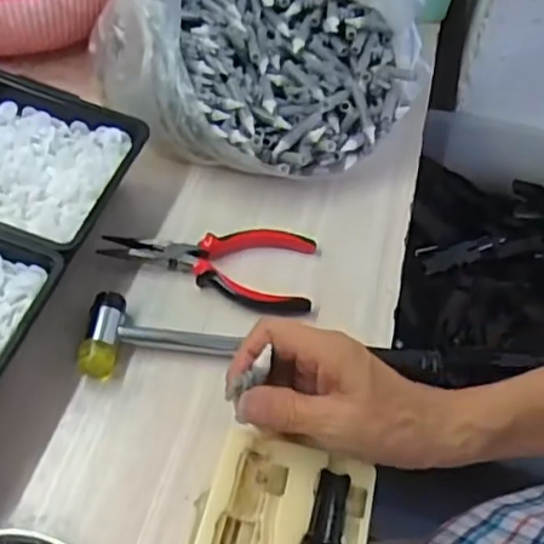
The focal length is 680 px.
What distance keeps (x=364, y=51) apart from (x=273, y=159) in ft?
0.41

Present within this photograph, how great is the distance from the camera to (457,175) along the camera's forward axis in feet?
2.51

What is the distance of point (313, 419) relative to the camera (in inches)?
14.84

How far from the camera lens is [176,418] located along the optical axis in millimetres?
441

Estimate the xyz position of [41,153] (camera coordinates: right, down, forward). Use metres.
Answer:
(-0.182, -0.094, 0.525)

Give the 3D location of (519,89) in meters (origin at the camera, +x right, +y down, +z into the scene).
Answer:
(0.261, -0.194, 0.720)

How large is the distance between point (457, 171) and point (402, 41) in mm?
234

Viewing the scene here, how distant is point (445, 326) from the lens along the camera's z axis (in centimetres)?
71.5

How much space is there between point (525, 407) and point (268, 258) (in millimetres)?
213

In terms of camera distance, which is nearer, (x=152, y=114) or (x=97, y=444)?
(x=97, y=444)

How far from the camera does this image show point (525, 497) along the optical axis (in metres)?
0.56

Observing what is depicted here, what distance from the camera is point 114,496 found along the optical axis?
0.41 meters

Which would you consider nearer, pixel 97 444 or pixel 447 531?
pixel 97 444

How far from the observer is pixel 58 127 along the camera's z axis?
1.763ft

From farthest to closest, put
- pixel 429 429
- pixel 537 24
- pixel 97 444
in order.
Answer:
pixel 537 24 → pixel 97 444 → pixel 429 429

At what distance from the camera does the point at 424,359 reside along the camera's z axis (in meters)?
0.46

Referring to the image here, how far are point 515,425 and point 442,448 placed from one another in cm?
4.4

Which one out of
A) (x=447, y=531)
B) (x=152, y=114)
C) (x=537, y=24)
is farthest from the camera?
(x=537, y=24)

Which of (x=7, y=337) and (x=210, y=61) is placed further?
(x=210, y=61)

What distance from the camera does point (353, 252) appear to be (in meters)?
0.53

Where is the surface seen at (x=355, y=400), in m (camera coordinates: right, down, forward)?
(0.046, 0.071, 0.380)

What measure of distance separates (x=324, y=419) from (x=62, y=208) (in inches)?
9.95

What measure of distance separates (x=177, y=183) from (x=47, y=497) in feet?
0.97
